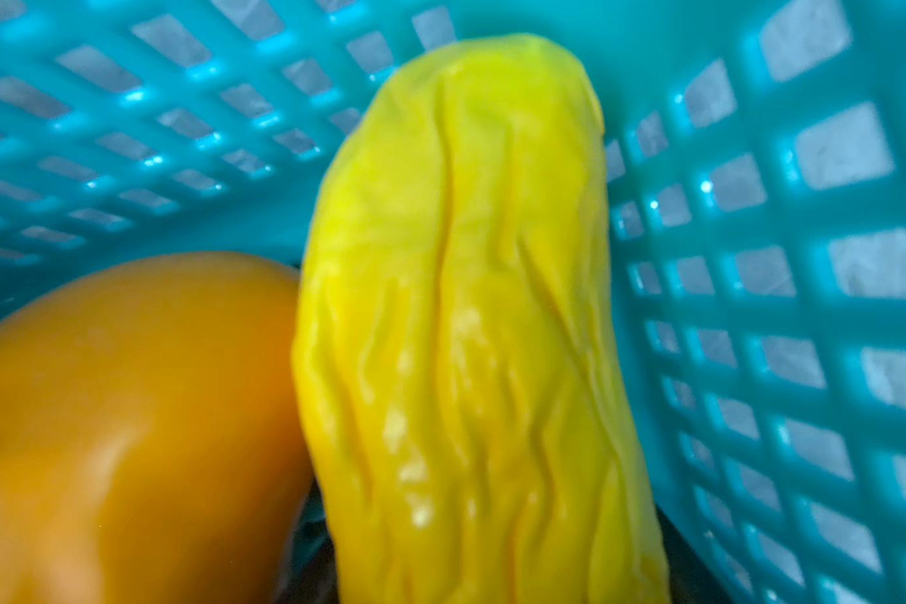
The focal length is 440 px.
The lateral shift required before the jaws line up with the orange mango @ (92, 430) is 0.066 m to the left.
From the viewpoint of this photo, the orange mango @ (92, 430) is 0.070 m away.
